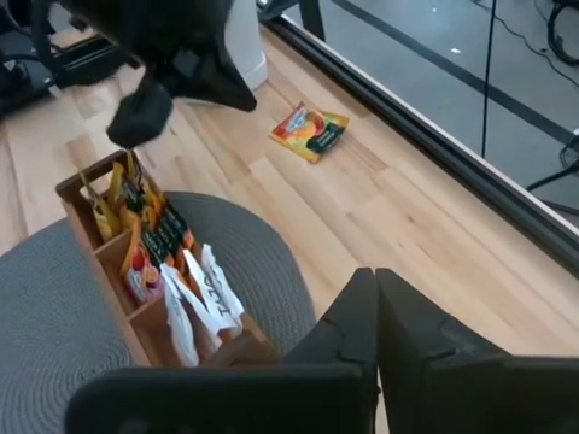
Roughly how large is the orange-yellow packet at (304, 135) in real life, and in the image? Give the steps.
Actual span ≈ 5.7 cm
Edges: (295, 152), (320, 111)
Apparent span = √((320 − 295)² + (152 − 111)²) = 48 px
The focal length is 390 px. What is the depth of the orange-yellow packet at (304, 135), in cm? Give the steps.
Depth = focal length × actual span ÷ apparent span = 390 × 5.7 ÷ 48 = 46.3 cm
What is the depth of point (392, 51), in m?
1.955
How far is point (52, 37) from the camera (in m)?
0.661
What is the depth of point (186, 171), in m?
0.438
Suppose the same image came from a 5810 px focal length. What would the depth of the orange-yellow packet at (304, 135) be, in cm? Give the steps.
Depth = focal length × actual span ÷ apparent span = 5810 × 5.7 ÷ 48 = 689.9 cm
